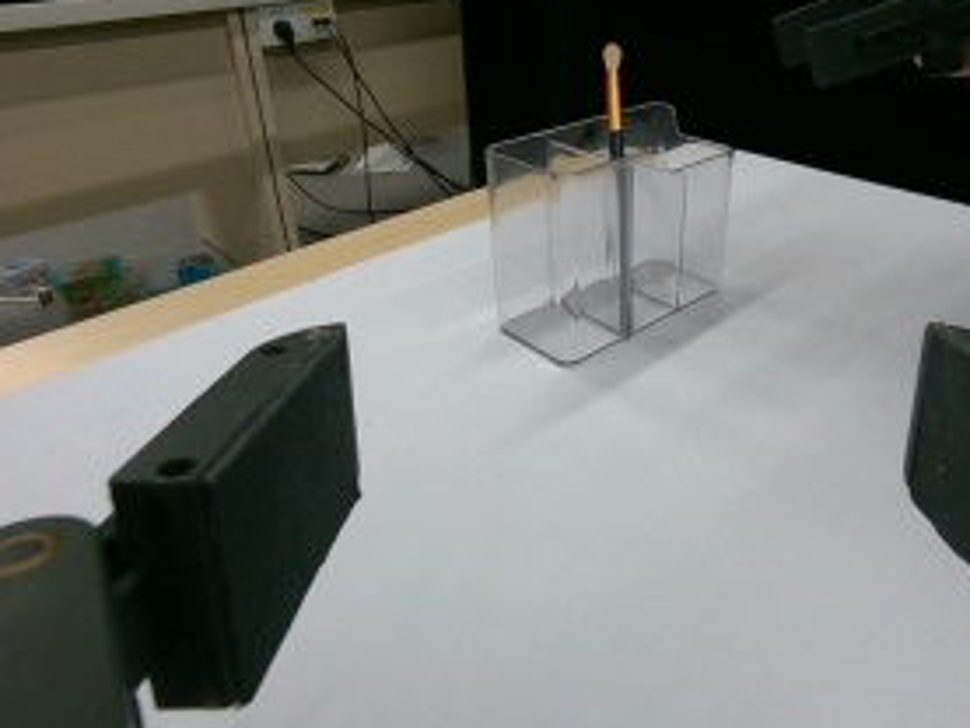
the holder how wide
approx. 0.142 meters
